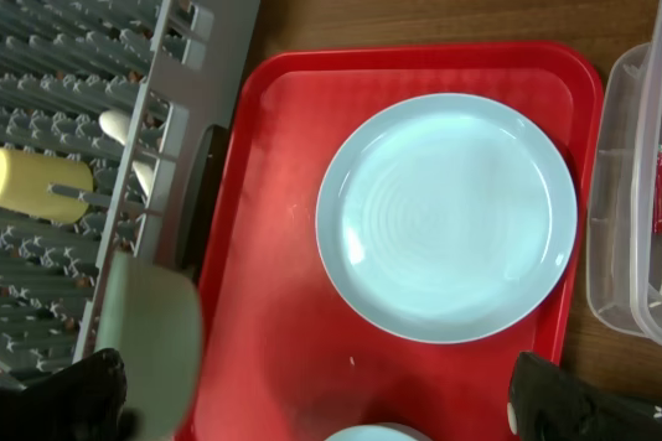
Operator: To push the light-blue plate at [446, 212] out of the shot without it ever being centred, should the camera turn left or right? Return JSON.
Robot: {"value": "left"}
Operator: If a grasp were aimed at the exact centre of this view, on which side of the light-blue plate at [446, 212] would the gripper close, right or left? Return JSON.
Robot: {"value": "left"}
